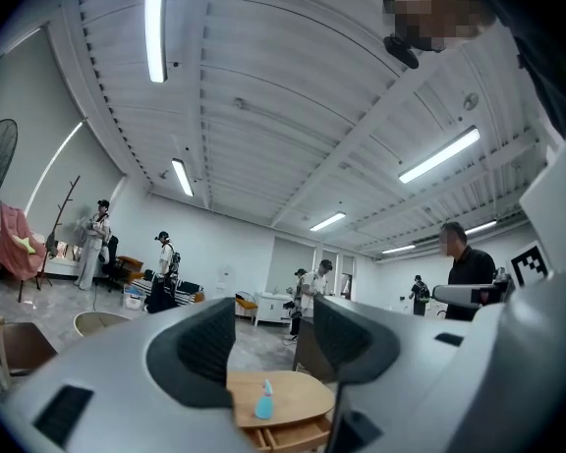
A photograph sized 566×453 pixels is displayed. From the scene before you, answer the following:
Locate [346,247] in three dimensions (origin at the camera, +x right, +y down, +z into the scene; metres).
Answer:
(2.195, 0.713, 4.915)

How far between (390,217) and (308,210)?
1.786m

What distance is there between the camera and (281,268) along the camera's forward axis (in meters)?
4.121

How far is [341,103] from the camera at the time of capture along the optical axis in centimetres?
120.2

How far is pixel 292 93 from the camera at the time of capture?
1194mm

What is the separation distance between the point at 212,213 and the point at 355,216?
3.633 metres

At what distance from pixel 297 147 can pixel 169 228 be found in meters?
3.572

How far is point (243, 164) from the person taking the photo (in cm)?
227.9

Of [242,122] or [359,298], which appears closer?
[242,122]

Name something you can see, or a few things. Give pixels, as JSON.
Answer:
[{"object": "table", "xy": [293, 394]}]

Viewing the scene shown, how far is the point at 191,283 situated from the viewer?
3038 millimetres

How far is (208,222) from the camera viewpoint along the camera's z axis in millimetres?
3680

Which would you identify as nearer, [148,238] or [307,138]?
[307,138]

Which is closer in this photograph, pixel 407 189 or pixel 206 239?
pixel 407 189

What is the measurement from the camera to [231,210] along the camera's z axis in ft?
12.626

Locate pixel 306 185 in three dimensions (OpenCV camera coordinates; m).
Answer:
(0.386, -0.687, 2.404)

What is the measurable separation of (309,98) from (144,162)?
342.9 centimetres

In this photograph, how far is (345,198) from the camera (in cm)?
273.3
